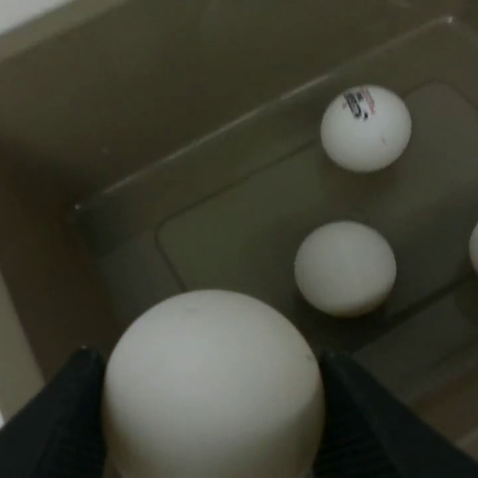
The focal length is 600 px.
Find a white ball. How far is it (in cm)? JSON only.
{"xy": [212, 396], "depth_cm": 9.3}
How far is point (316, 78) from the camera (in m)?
0.31
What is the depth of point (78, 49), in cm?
23.2
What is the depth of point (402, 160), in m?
0.29
